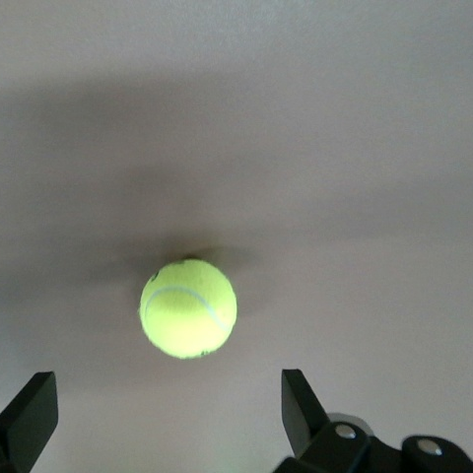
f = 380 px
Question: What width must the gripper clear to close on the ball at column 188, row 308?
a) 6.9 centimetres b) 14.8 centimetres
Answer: a)

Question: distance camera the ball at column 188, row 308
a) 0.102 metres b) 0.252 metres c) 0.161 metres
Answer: b)

